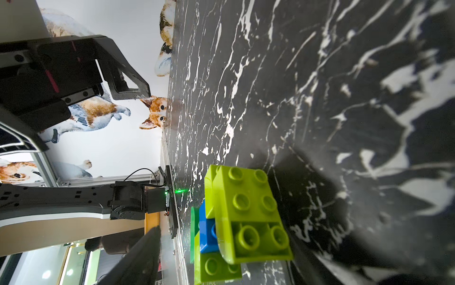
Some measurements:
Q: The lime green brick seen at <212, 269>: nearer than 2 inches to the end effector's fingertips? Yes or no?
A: Yes.
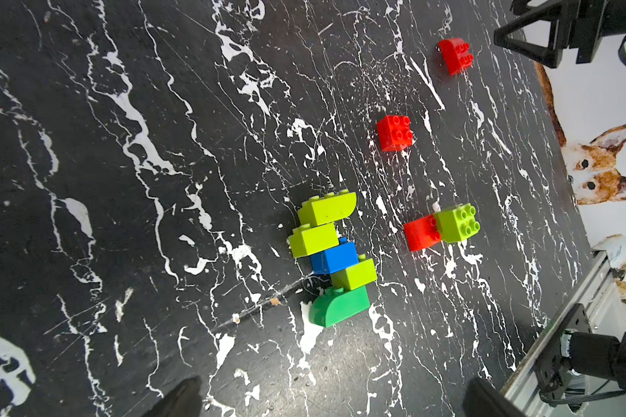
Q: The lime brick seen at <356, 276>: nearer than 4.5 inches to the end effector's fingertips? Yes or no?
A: No.
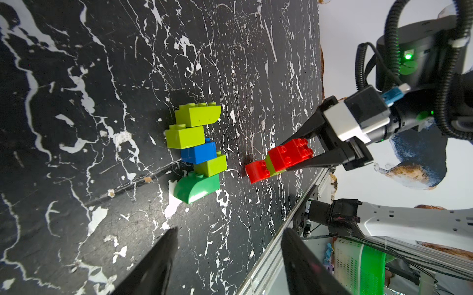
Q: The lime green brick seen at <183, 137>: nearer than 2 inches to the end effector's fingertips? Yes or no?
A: No.
